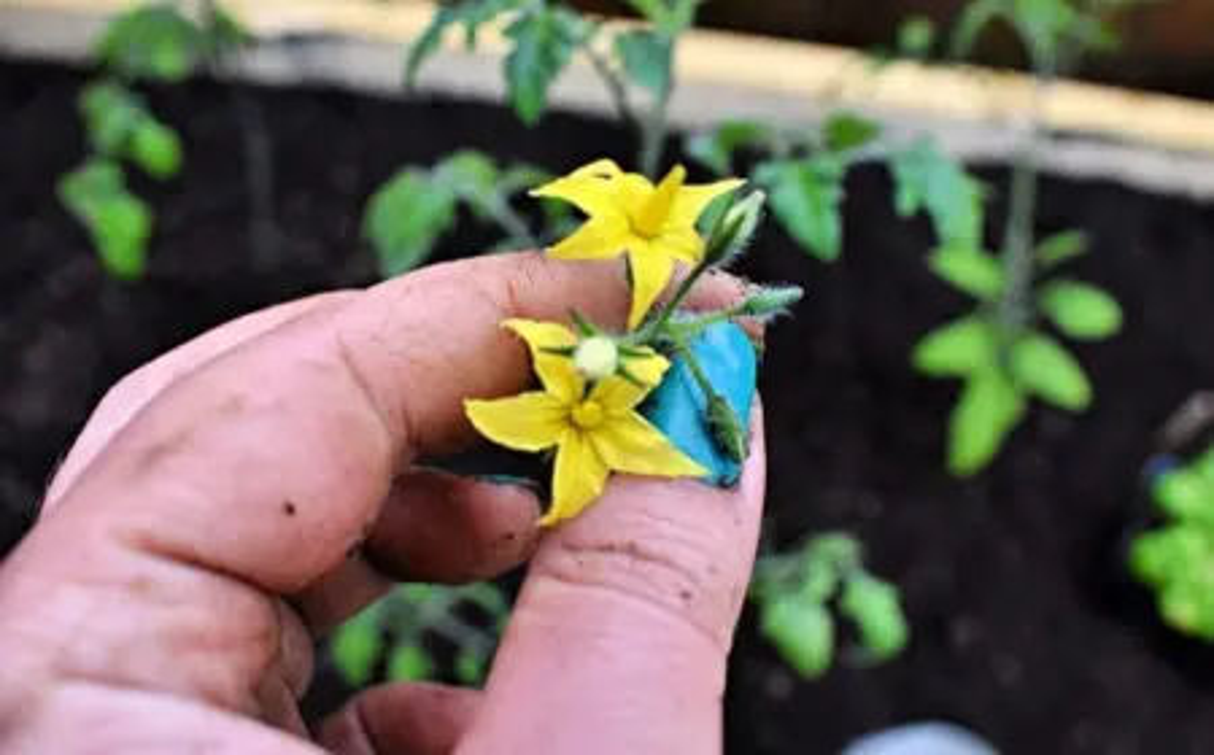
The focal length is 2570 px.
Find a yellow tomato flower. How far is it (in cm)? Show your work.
Location: (581, 421)
Edges: (470, 400), (702, 475)
Size in pixels = √((702 - 470)² + (475 - 400)²) = 244 px
Actual size ≈ 2.3 cm
Distance from the camera = focal length × actual size / size in pixels = 2570 × 2.3 / 244 = 24.2 cm
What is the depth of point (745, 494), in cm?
24.7
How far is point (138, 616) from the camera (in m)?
0.228
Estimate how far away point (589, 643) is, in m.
0.232
